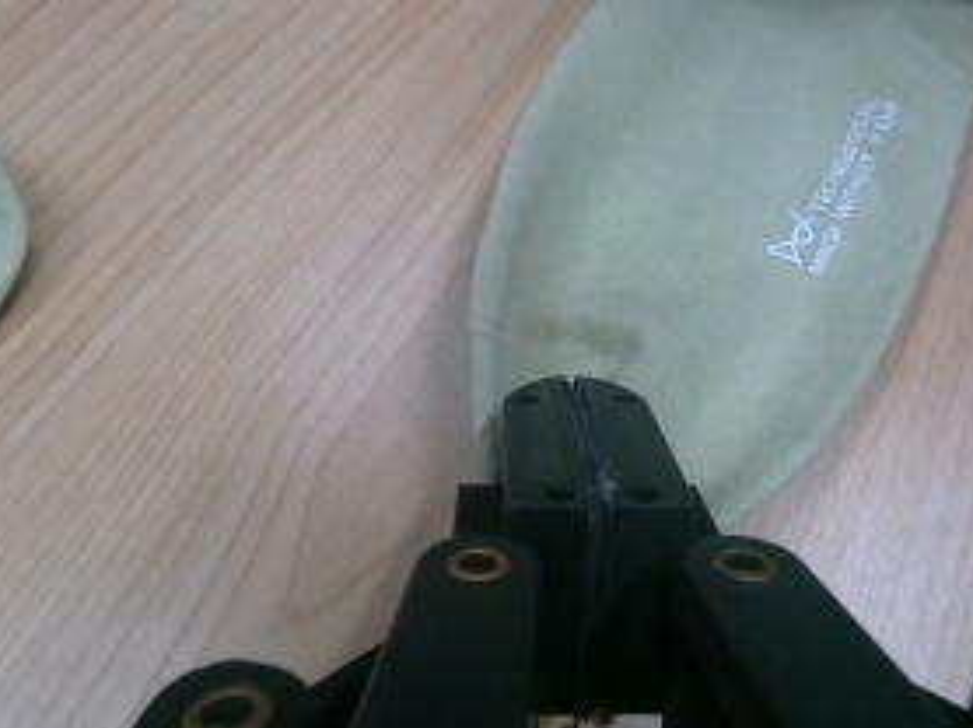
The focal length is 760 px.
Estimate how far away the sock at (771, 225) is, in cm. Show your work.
Actual span ~ 7.3 cm
Edges: (540, 84), (904, 307)
Span in pixels = sqrt((904 - 540)**2 + (307 - 84)**2) = 427 px
Depth = focal length * actual span / span in pixels = 760 * 7.3 / 427 = 13.0 cm
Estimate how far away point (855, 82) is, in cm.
15.2
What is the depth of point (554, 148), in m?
0.125
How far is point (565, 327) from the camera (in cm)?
11.0
